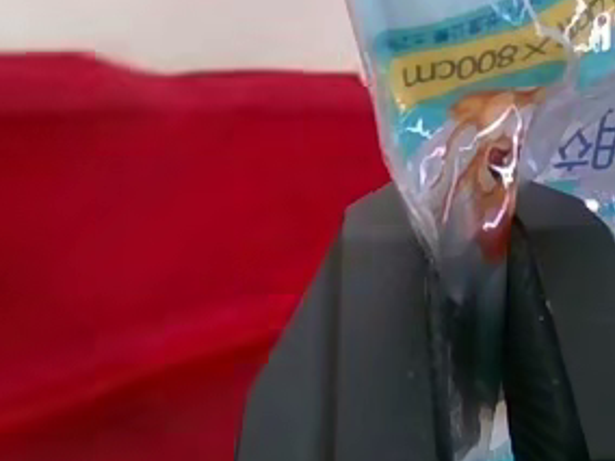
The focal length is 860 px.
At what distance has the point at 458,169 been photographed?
78mm

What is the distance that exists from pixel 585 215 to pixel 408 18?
25 millimetres

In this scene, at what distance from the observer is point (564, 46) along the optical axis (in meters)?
0.086

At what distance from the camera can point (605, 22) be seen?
0.289 ft

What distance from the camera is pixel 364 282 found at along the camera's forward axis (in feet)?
0.235

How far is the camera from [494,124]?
0.080 m

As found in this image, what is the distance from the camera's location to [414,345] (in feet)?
0.217

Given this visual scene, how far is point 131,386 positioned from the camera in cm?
24.1

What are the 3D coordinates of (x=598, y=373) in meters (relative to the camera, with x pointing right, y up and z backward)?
(0.022, -0.010, -0.063)

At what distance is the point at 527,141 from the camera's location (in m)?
0.088

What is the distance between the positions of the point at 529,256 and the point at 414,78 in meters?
0.020

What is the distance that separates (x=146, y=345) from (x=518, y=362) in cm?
18.8

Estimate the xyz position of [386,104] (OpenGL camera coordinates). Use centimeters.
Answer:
(0.8, 1.2, -8.1)

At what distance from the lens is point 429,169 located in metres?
0.078

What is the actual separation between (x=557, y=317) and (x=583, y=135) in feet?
0.110

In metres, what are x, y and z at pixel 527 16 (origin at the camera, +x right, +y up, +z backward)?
(0.022, 0.022, -0.084)
